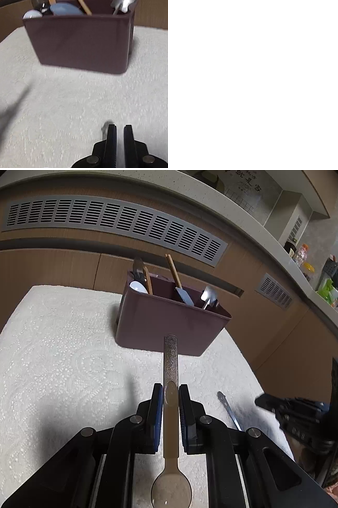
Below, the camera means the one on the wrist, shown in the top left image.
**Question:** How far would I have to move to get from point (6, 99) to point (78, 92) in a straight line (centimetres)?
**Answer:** Approximately 14.0 centimetres

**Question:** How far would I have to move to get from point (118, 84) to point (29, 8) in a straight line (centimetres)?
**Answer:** Approximately 40.0 centimetres

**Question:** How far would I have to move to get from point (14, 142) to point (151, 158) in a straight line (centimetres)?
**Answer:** Approximately 19.5 centimetres

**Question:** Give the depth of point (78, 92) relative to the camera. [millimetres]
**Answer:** Approximately 239 millimetres

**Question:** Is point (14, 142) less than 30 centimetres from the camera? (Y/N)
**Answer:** Y

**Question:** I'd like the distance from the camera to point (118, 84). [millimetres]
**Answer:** Approximately 234 millimetres

